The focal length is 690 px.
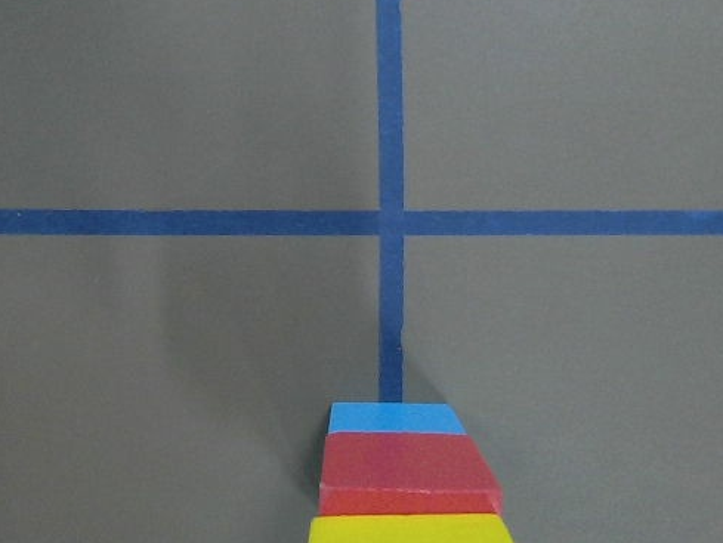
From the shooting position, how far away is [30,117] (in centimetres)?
27.1

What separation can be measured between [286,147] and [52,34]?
100 millimetres

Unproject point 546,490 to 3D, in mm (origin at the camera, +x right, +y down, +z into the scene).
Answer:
(77, 91, 286)

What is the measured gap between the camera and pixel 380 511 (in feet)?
0.63

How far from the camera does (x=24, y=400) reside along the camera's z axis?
0.28 metres

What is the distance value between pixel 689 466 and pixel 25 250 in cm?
28.6

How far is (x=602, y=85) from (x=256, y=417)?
194 millimetres

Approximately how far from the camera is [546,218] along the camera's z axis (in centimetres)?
27.7

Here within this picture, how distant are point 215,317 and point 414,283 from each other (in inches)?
3.22

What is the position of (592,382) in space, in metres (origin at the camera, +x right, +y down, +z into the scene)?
(0.095, 0.046, 0.282)

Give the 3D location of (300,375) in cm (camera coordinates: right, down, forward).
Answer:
(-2.5, 4.2, 28.1)

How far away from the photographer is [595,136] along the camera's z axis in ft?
0.90

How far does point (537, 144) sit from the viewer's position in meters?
0.27

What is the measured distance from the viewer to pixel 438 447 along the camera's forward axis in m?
0.23

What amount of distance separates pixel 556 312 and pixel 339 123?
0.12m

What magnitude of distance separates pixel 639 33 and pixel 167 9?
0.19 metres

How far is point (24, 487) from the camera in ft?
0.93

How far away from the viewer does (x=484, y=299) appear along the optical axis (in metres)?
0.28
